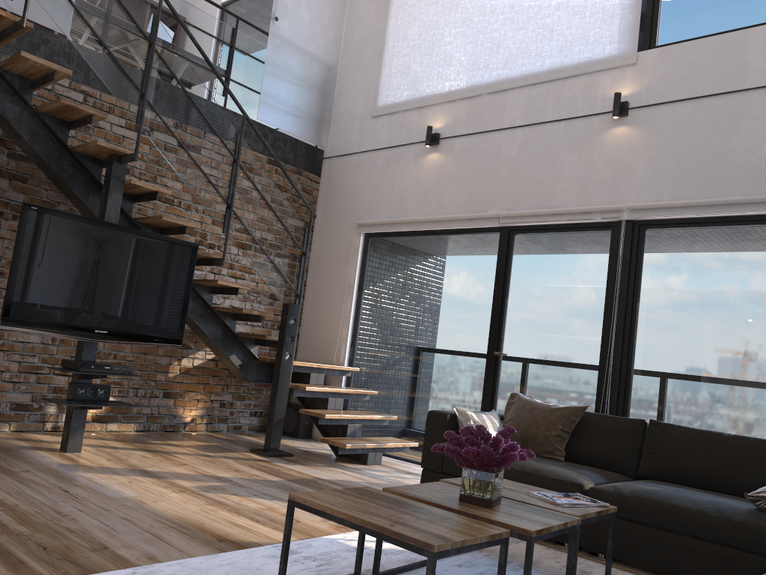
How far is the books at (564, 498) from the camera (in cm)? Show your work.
Edge pixels: (528, 492), (608, 505)
True size ~ 34.6 cm
Apparent size = sqrt((608 - 528)**2 + (505 - 492)**2) = 81 px
Focal length ~ 660 px
Depth = focal length * true size / apparent size = 660 * 34.6 / 81 = 281.9 cm
